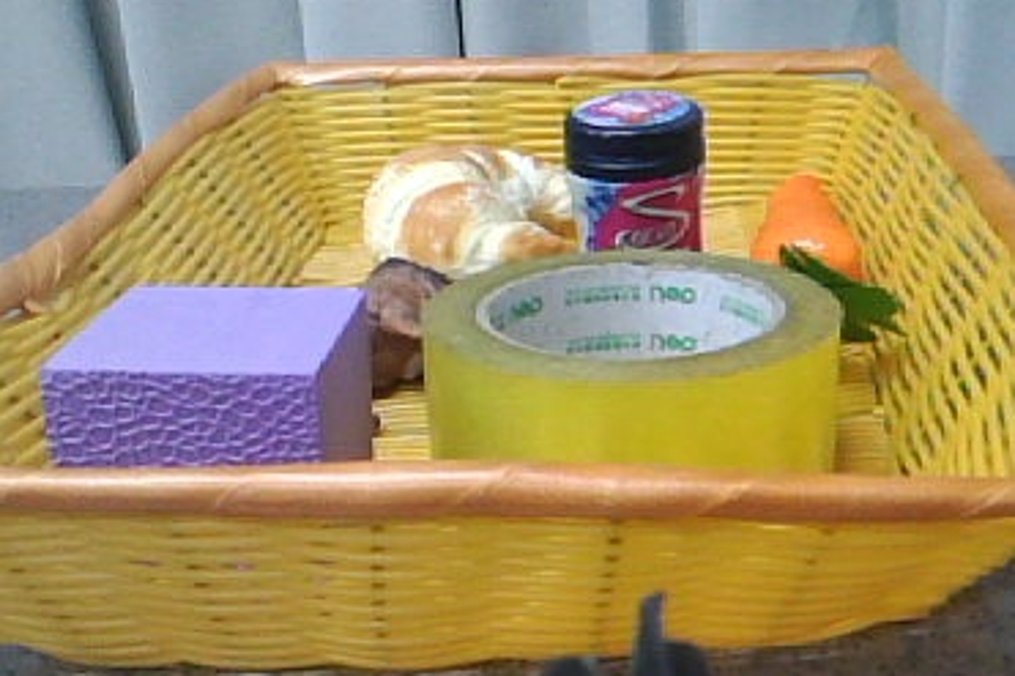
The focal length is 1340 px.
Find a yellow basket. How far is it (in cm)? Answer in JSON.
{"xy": [436, 567], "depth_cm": 26.8}
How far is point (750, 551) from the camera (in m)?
0.26
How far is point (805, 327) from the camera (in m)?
0.34
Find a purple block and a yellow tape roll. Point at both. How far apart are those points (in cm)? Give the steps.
Purple block: at (187, 376), depth ≈ 29.8 cm
Yellow tape roll: at (559, 357), depth ≈ 32.0 cm
Difference in the image plane ≈ 8.2 cm
Depth difference = 32.0 - 29.8 = 2.2 cm
Total distance = sqrt(difference in the image plane^2 + depth difference^2) = sqrt(8.2^2 + 2.2^2) = 8.5 cm
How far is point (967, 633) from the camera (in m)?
0.31
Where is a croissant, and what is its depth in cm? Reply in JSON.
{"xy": [460, 212], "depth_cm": 48.9}
